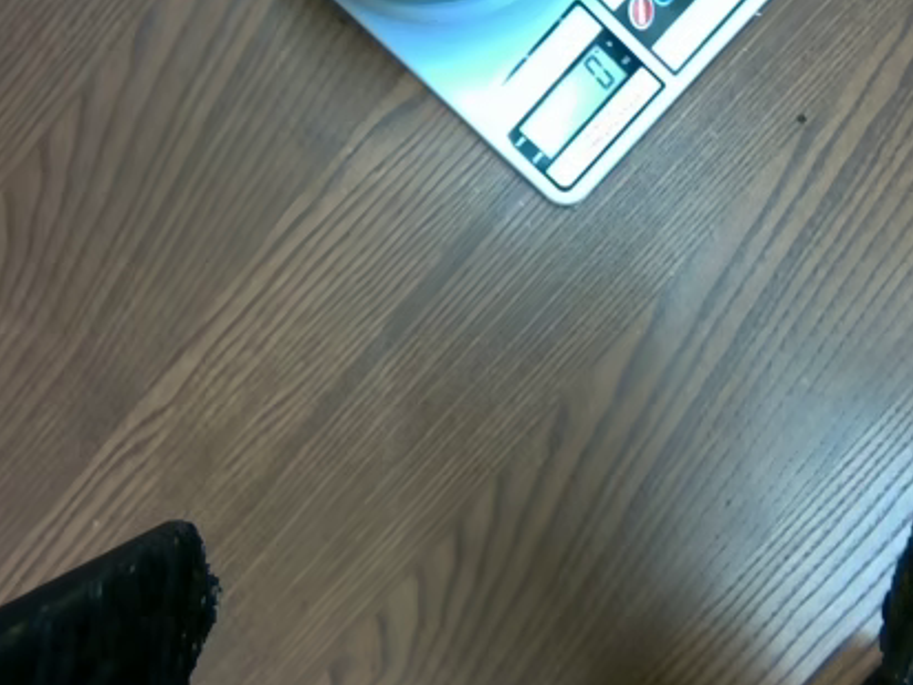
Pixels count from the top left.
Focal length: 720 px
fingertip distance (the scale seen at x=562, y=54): 275 mm.
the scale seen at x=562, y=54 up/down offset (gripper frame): Up: 32 mm.
